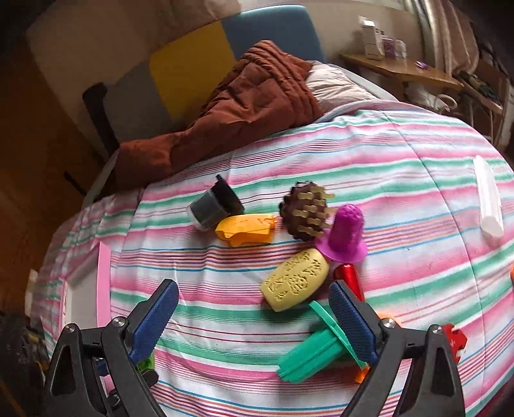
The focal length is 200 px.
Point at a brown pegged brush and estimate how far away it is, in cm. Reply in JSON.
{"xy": [305, 215], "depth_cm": 17.1}
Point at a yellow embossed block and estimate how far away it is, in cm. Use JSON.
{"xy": [296, 279], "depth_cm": 16.2}
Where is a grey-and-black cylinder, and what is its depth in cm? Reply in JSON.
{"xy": [214, 205], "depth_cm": 23.0}
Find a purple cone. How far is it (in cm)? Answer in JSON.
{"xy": [345, 234], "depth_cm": 15.9}
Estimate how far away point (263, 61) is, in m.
0.34
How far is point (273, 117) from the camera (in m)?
0.32
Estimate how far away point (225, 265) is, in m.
0.22
